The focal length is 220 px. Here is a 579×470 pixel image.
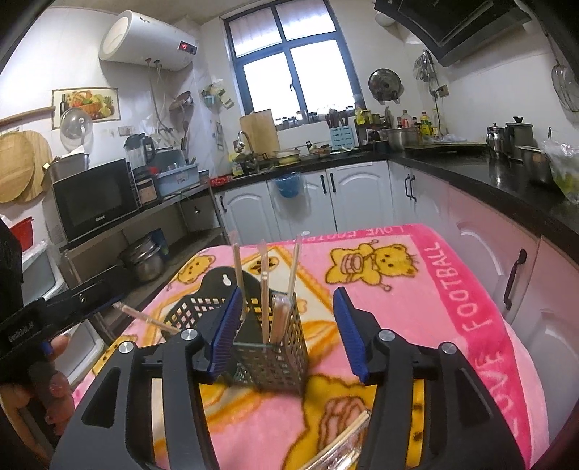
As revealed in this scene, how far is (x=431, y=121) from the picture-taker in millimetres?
1296

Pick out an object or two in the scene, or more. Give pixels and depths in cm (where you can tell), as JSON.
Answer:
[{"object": "holder", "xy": [267, 347], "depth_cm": 20.3}, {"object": "dark counter", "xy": [507, 180]}, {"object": "microwave", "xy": [94, 199]}, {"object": "blanket", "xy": [452, 289], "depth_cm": 32.2}]

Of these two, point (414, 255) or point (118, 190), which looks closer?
point (414, 255)

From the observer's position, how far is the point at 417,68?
1173mm

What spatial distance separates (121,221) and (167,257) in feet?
1.614

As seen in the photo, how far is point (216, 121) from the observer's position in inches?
71.75

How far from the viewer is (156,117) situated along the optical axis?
1399mm

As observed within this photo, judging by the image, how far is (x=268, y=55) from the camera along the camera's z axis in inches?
65.04

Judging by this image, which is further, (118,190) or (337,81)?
(337,81)

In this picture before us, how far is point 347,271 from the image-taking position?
48.0 cm

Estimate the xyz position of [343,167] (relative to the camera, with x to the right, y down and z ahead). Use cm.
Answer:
(35.8, -44.1, 133.5)

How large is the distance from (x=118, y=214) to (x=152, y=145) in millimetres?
506

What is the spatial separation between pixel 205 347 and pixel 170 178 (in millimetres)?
1418

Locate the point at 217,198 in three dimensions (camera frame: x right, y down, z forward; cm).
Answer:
(-53.1, -29.4, 160.5)

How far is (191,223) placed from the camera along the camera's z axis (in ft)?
5.711

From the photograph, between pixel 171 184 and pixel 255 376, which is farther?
pixel 171 184

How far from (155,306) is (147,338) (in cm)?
13.5

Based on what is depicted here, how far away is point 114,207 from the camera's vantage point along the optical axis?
29.69 inches
